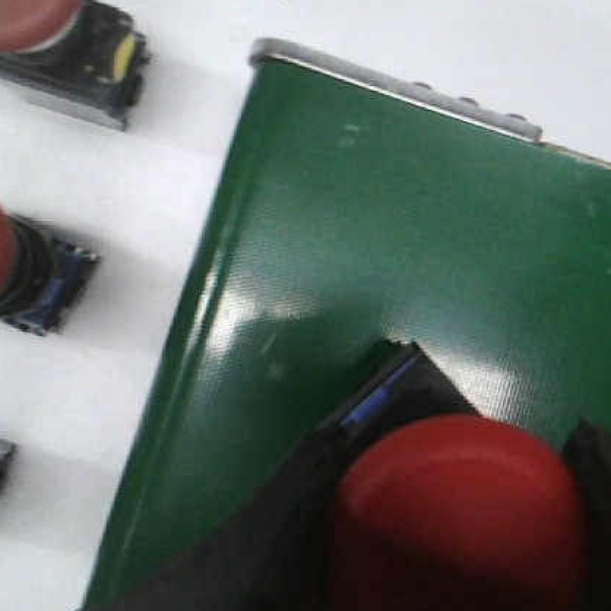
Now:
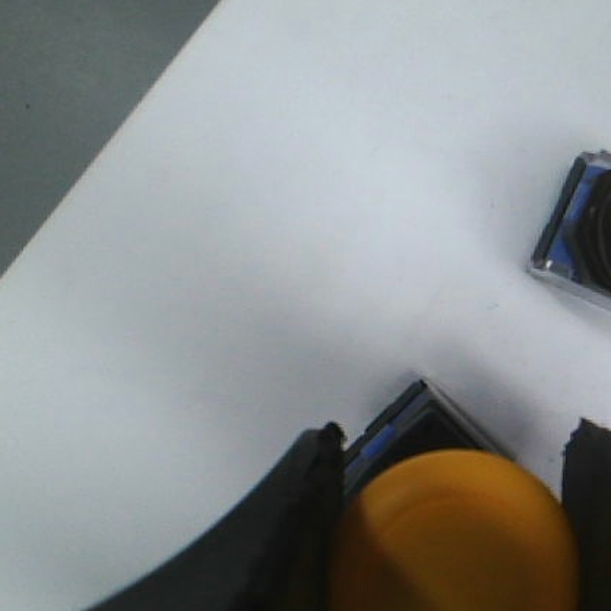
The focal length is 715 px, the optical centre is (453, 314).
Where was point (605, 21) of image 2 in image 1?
out of view
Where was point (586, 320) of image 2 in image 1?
out of view
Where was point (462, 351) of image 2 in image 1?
out of view
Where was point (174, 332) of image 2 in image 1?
out of view
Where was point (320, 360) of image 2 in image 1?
out of view
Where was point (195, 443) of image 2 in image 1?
out of view
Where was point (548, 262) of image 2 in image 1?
out of view
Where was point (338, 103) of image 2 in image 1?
out of view
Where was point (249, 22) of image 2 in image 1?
out of view
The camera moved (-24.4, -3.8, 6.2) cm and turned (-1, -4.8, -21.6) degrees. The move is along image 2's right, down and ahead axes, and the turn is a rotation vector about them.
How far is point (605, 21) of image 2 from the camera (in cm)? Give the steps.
Same point in image 1: out of view, so can't triangulate
Depth ≈ 17.9 cm
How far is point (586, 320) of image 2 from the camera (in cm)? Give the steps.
Same point in image 1: out of view, so can't triangulate
Depth ≈ 18.1 cm
